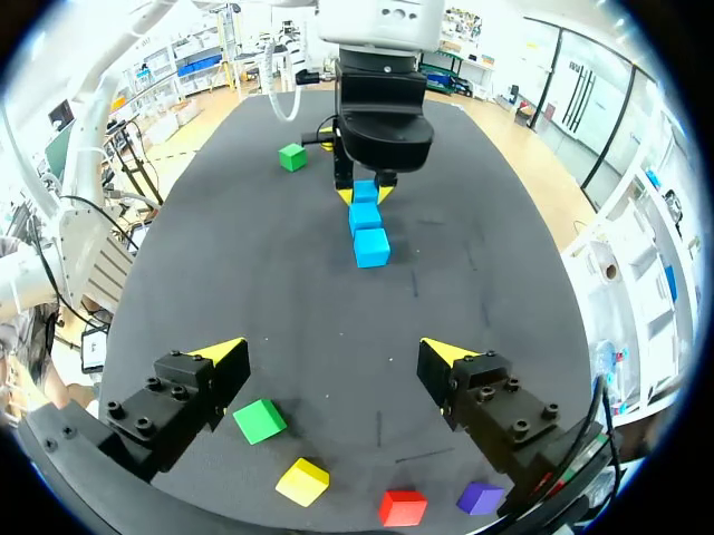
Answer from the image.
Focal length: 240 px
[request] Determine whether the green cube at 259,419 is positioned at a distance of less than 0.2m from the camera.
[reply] yep
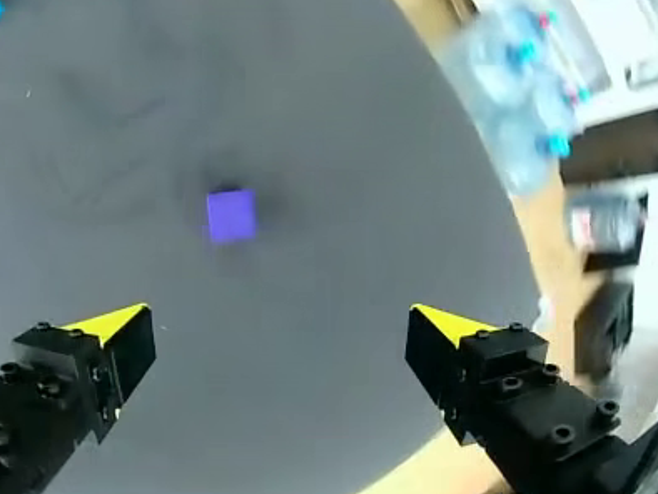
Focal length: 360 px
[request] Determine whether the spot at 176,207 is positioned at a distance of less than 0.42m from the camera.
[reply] yep
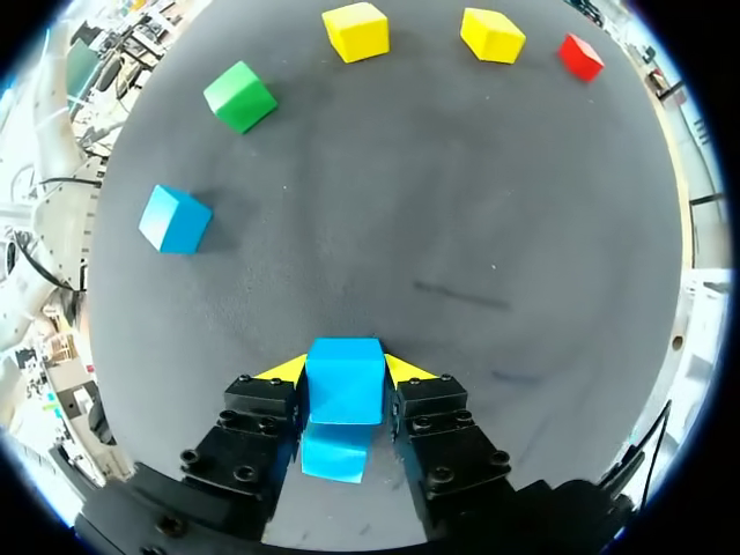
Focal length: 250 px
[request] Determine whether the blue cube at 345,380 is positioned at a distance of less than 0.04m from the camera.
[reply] nope
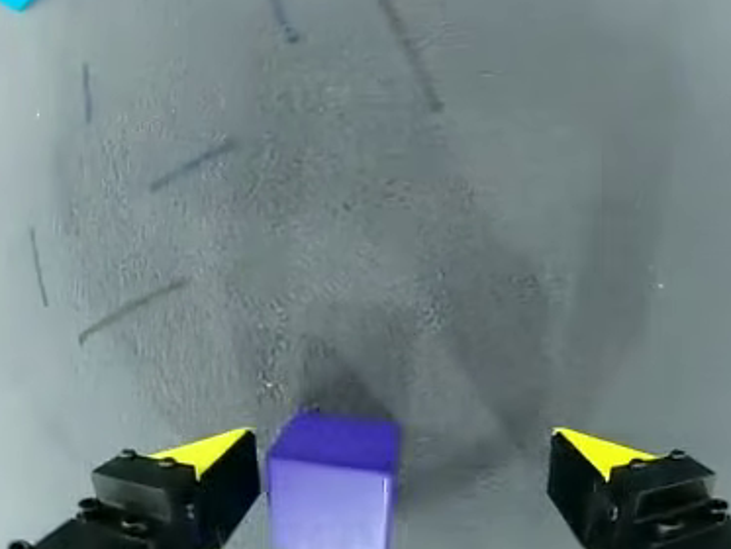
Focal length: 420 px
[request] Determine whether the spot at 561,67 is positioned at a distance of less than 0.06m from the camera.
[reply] nope
